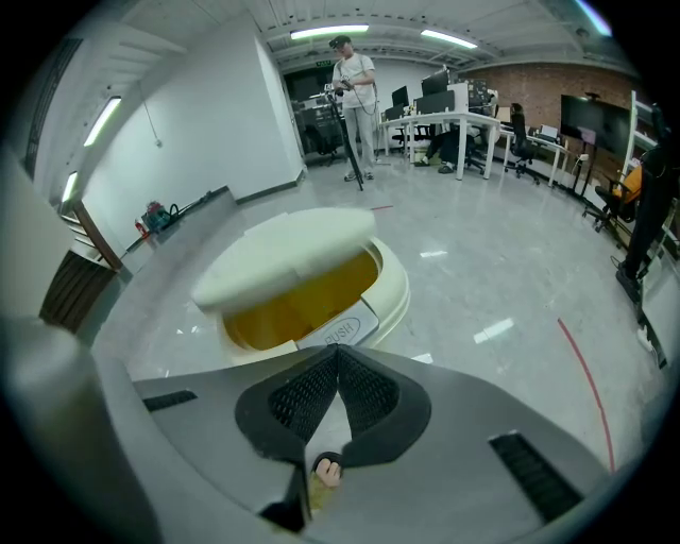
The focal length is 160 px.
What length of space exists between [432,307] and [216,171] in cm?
303.5

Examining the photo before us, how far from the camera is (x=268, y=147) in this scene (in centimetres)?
179.9

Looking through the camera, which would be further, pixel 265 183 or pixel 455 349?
pixel 265 183

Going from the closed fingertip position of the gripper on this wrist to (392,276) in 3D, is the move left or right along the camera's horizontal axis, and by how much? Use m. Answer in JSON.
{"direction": "right", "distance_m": 0.059}

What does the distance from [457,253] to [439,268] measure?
0.530ft

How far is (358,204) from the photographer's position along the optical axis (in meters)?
1.26

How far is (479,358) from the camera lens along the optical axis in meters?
0.35

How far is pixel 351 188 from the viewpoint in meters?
1.63

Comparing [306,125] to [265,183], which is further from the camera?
[306,125]

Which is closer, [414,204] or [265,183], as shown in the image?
[414,204]

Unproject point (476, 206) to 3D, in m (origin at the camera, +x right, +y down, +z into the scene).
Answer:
(1.052, -0.492, 0.977)

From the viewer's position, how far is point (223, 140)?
1585mm

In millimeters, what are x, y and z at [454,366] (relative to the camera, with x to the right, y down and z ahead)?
(324, 274, 362)

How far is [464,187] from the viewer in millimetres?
1274

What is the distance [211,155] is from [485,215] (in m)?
3.27

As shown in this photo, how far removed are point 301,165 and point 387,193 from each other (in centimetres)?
238.6

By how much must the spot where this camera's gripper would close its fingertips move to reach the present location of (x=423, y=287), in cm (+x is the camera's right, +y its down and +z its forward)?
(32.9, 1.4, 47.6)

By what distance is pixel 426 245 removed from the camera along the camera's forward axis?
0.76 m

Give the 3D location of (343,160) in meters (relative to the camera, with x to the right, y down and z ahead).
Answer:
(0.076, -2.566, 3.352)

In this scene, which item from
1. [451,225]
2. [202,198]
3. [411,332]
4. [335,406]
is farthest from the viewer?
[202,198]

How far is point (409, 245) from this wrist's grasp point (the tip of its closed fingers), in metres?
0.78

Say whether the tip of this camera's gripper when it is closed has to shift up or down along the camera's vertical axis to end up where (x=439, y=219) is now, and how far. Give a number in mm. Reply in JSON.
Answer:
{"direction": "up", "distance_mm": 379}

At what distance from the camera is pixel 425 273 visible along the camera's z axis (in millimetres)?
630

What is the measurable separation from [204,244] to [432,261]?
1990mm

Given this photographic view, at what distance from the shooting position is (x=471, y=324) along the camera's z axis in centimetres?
43.3

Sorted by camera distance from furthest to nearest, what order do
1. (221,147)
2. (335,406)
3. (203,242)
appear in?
(221,147), (203,242), (335,406)

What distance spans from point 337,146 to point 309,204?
8.908 feet
